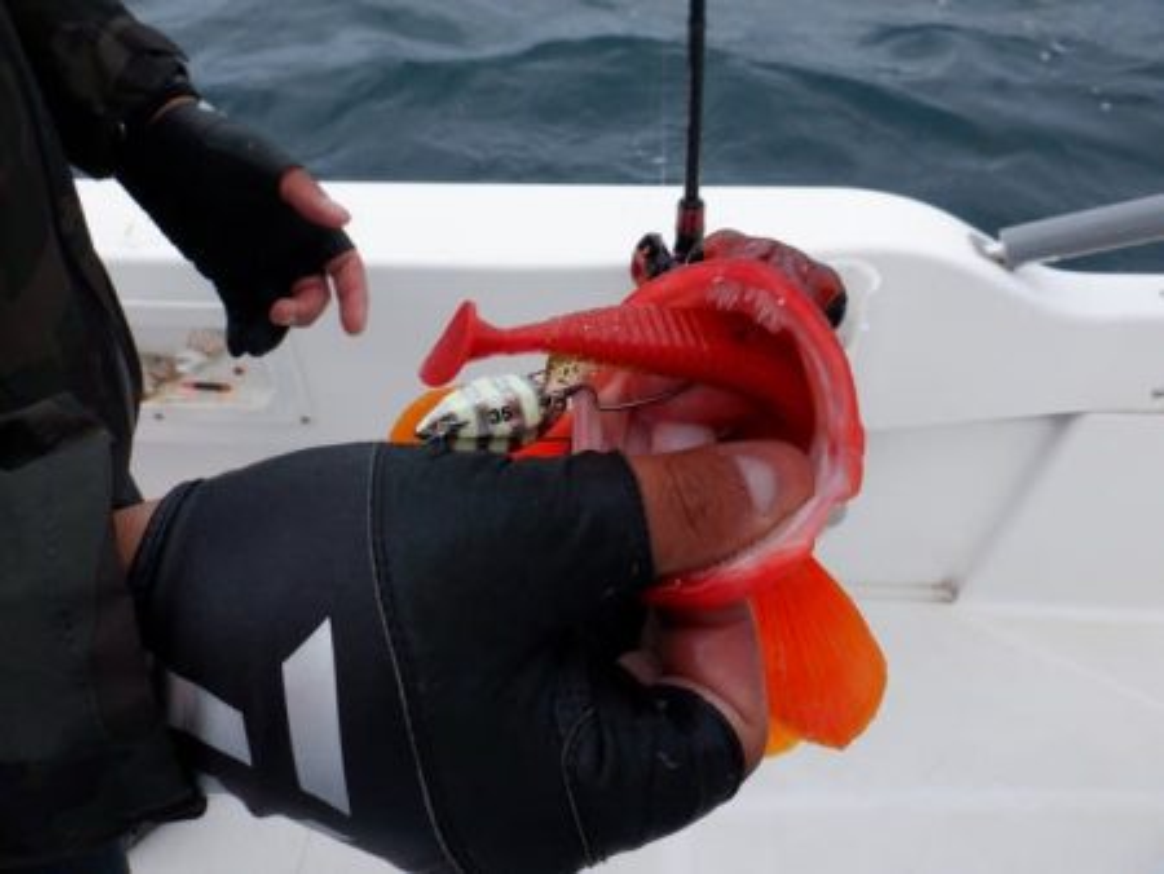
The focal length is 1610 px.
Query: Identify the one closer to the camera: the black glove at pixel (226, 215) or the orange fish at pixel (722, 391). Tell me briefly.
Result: The nearer one is the orange fish.
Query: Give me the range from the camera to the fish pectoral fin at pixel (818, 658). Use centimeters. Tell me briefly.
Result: Looks like 55.7 cm.
